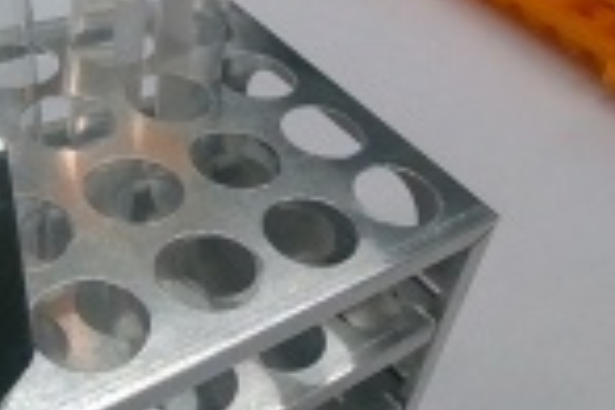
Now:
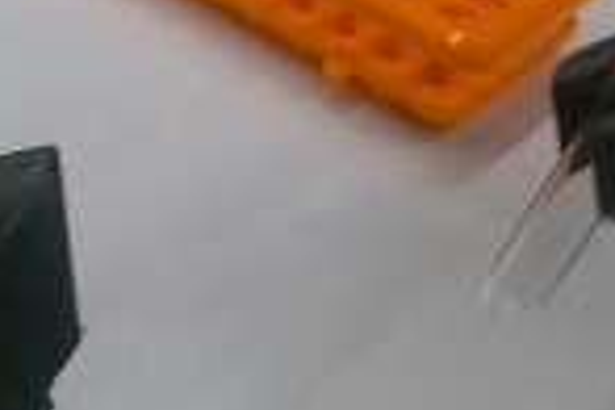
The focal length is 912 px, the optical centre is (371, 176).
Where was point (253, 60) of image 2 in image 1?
[533, 56]
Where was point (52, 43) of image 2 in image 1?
[365, 19]
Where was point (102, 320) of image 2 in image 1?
hidden
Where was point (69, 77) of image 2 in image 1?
[382, 48]
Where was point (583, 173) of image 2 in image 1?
moved
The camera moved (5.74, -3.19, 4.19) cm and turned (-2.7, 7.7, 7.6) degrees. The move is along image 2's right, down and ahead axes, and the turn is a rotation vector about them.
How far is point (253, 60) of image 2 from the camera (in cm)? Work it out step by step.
Same point in image 1: (533, 56)
Lens distortion: small
Without the rotation = (533, 56) rotated by (2.7, -7.7, -7.6) degrees = (390, 2)
Shift in x = 390 - 253 = 137 px
Pixels from centre = 390 - 371 = 19 px
Depth = (focal length * move right - pixels from centre * move ahead) / shift = (912 * 5.74 - 19 * 4.19) / 137 = (5234.88 - 79.61) / 137 = 5155.27 / 137 = 37.6 cm
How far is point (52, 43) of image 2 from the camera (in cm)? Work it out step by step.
Same point in image 1: (365, 19)
Lens distortion: small
Without the rotation = (365, 19) rotated by (2.7, -7.7, -7.6) degrees = (217, -17)
Shift in x = 217 - 52 = 165 px
Pixels from centre = 217 - 371 = -154 px
Depth = (focal length * move right - pixels from centre * move ahead) / shift = (912 * 5.74 - (-154) * 4.19) / 165 = (5234.88 - (-645.26)) / 165 = 5880.14 / 165 = 35.6 cm
